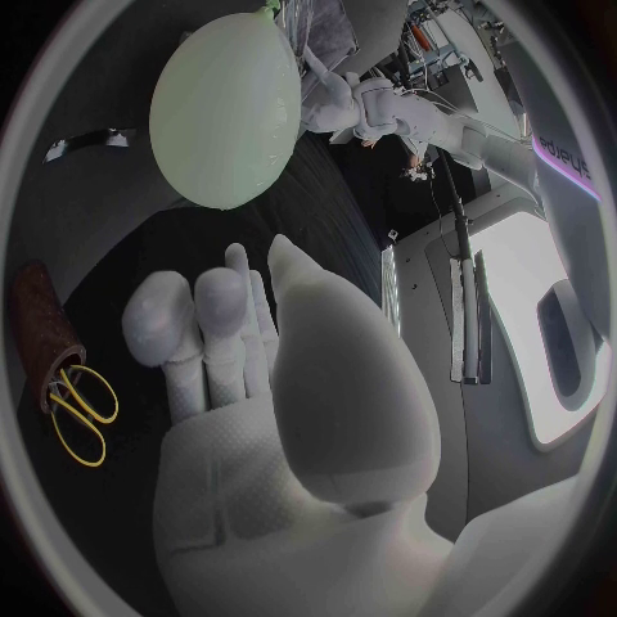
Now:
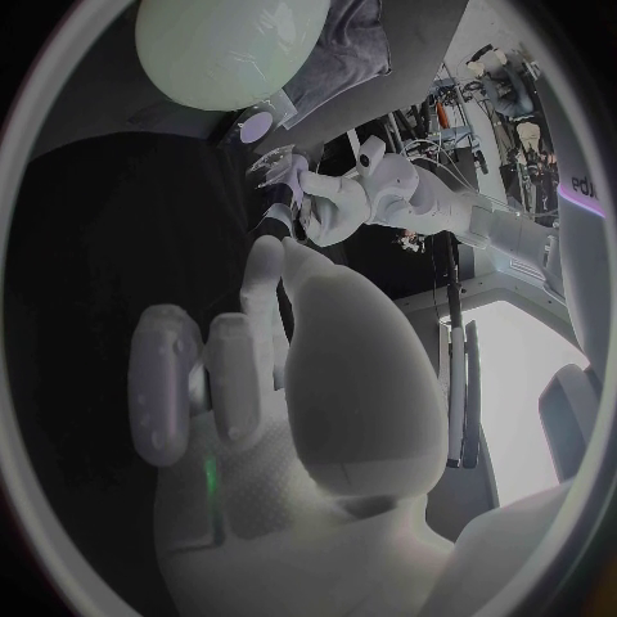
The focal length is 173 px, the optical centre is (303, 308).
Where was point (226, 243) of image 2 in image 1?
[249, 242]
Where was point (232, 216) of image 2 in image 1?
[246, 216]
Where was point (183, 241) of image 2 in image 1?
[213, 259]
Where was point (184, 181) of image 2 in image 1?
[197, 208]
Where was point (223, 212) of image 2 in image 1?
[238, 217]
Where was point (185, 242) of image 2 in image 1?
[216, 259]
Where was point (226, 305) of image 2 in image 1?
hidden
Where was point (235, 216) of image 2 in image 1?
[249, 215]
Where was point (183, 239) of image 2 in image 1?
[213, 258]
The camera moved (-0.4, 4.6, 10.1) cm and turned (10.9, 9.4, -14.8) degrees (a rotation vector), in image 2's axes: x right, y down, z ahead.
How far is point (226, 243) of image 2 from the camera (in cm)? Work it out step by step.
Same point in image 1: (249, 242)
Lens distortion: too large to triangulate
Depth by eye ≈ 72.4 cm
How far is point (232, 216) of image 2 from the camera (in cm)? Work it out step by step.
Same point in image 1: (246, 216)
Lens distortion: too large to triangulate
Depth by eye ≈ 76.7 cm
